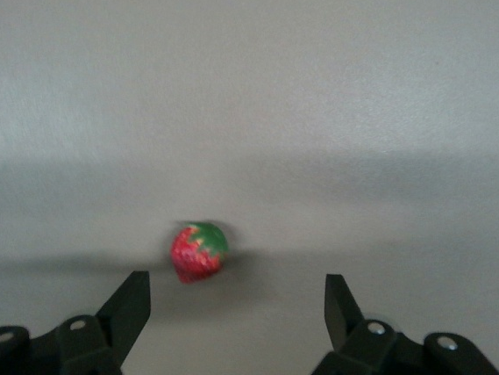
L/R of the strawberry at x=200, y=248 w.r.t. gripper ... left
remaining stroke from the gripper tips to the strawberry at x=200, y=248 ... 3.0 centimeters
